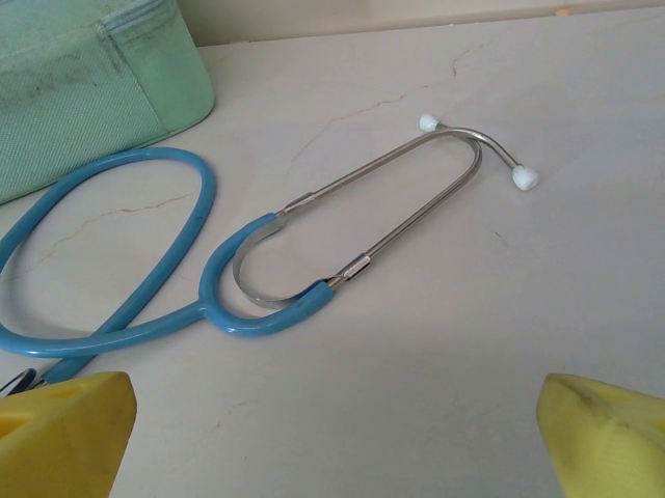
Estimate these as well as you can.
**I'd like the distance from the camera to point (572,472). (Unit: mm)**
82

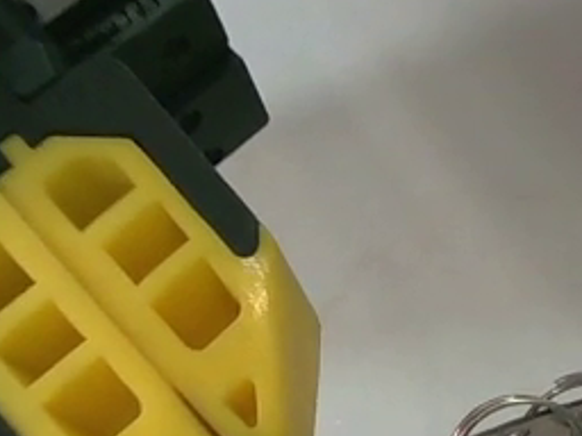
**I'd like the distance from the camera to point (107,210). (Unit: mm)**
135

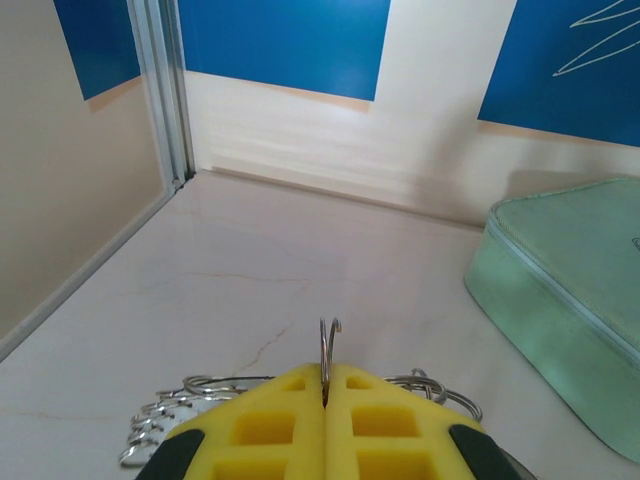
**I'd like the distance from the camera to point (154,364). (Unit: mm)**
322

